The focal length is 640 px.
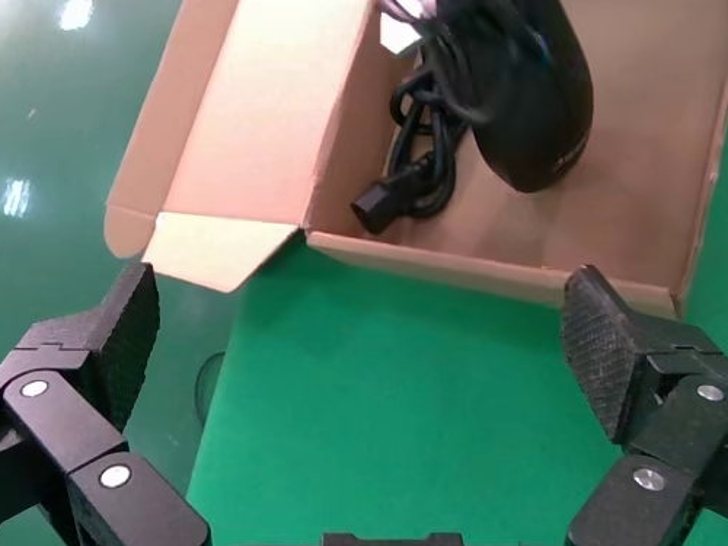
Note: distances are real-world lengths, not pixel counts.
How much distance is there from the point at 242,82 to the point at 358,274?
6.76 inches

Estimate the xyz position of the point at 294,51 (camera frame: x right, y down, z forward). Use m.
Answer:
(-0.045, -0.144, 0.404)

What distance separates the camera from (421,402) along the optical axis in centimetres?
33.7

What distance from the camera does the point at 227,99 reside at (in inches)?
17.49

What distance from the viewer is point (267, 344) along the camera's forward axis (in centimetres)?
38.5

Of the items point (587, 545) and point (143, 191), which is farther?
point (143, 191)

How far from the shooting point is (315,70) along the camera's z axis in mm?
380

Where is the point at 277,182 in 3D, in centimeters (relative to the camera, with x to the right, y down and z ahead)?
(-5.2, -5.3, 37.1)

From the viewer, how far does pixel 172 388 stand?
0.423m

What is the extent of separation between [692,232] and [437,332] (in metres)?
0.130

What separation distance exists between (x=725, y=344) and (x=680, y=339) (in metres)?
0.184

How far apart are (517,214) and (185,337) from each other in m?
0.234

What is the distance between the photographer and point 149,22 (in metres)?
0.550

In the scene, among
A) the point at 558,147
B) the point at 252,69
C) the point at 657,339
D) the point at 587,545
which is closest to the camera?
the point at 587,545

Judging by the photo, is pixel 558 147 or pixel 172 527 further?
pixel 558 147

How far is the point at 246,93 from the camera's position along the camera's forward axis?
16.87 inches

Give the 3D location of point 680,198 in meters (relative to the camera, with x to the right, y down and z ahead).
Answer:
(0.148, -0.035, 0.305)

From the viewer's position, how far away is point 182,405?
0.416 metres

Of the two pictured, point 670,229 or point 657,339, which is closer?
point 657,339

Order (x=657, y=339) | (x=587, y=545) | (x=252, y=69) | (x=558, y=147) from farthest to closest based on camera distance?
(x=252, y=69)
(x=558, y=147)
(x=657, y=339)
(x=587, y=545)

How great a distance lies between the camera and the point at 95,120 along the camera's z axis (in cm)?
54.8

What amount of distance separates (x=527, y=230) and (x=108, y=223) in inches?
12.38

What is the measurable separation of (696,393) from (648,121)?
0.247 metres
